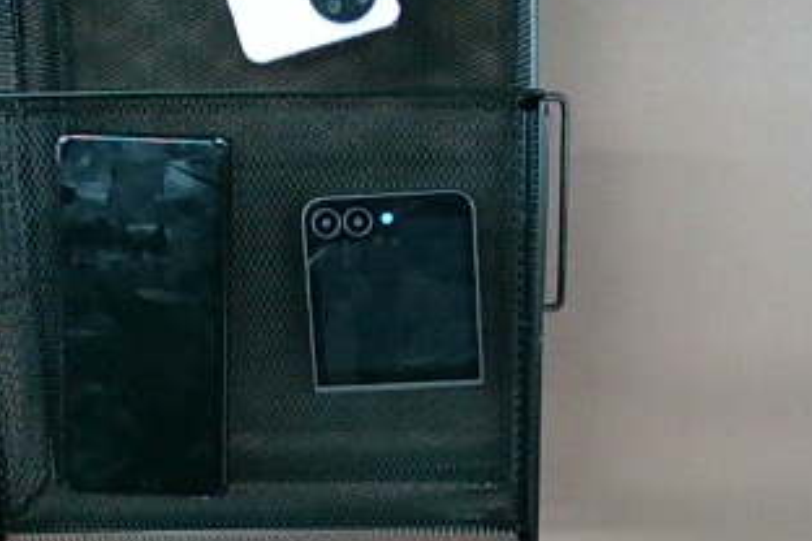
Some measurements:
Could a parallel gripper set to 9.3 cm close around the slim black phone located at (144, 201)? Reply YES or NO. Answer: YES
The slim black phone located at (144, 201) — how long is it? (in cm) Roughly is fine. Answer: Approximately 16 cm.
